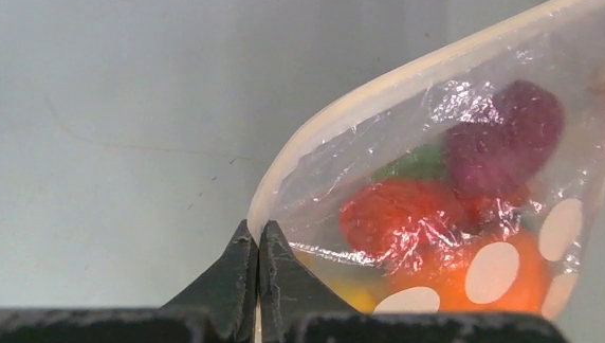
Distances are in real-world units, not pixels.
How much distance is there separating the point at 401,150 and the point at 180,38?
0.731 ft

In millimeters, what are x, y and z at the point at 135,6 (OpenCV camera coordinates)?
(-128, -126, 339)

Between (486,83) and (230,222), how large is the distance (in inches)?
7.62

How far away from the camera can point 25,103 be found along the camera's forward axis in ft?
0.983

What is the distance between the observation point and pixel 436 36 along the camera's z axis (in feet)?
1.374

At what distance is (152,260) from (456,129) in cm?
21.3

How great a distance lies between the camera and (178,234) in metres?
0.314

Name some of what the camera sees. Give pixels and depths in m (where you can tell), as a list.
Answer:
- bag (591, 80): 0.237 m
- food (402, 219): 0.185 m
- zipper (448, 55)

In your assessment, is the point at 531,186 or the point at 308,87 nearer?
the point at 531,186

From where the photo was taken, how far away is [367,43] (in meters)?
0.395

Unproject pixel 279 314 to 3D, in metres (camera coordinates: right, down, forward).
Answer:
(-0.004, 0.025, 0.079)

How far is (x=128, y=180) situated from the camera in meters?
0.310

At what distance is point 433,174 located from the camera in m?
0.197

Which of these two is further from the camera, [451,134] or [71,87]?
[71,87]

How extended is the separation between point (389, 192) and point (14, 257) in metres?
0.244

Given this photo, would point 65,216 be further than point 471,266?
Yes

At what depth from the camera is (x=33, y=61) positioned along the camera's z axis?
0.307 metres

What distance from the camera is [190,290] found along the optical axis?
91 millimetres
